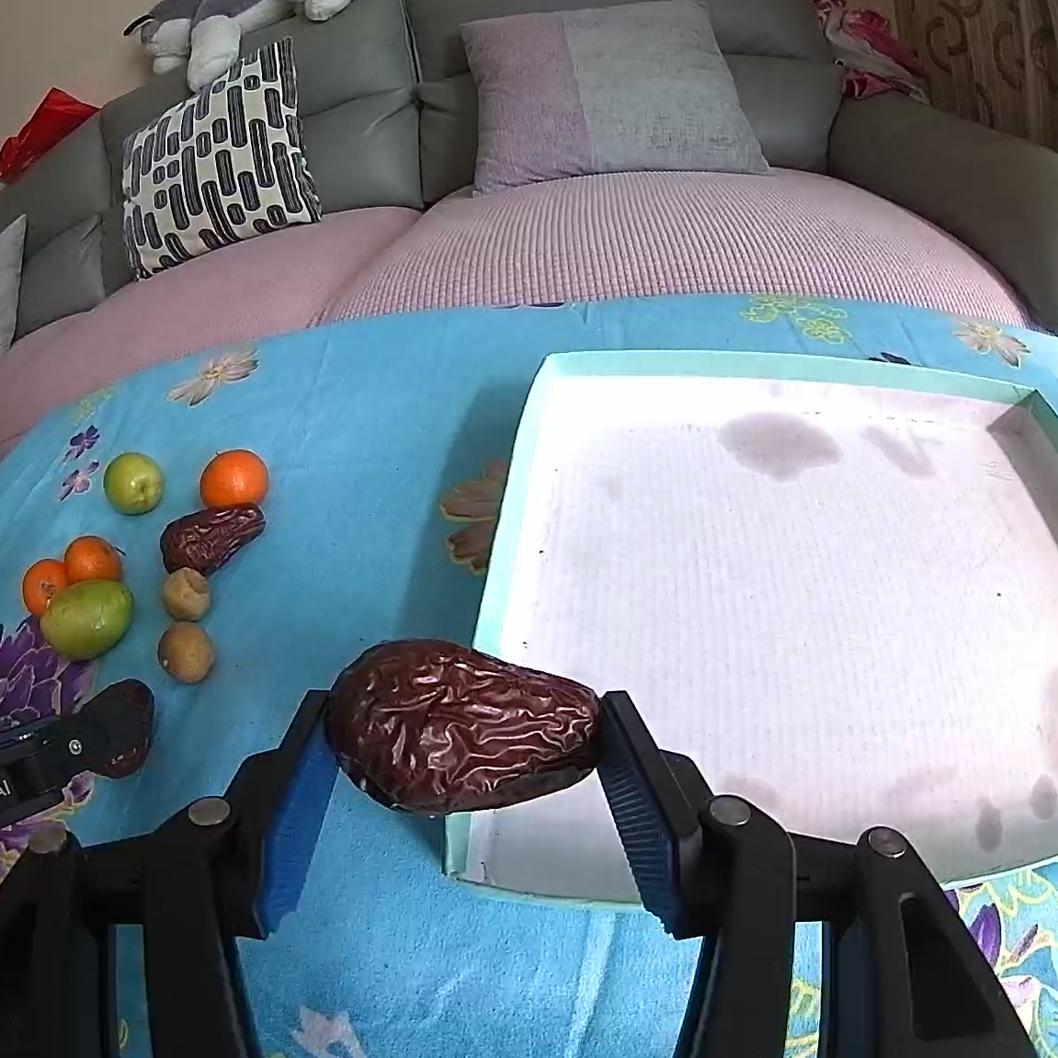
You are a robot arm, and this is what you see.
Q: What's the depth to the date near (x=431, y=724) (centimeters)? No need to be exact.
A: Roughly 10 cm
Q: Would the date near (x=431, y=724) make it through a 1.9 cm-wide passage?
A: No
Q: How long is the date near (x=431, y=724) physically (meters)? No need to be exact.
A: Roughly 0.05 m
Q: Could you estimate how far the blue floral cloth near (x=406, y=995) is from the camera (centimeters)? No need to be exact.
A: Roughly 12 cm
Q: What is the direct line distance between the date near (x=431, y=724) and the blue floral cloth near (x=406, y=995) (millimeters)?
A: Roughly 95 mm
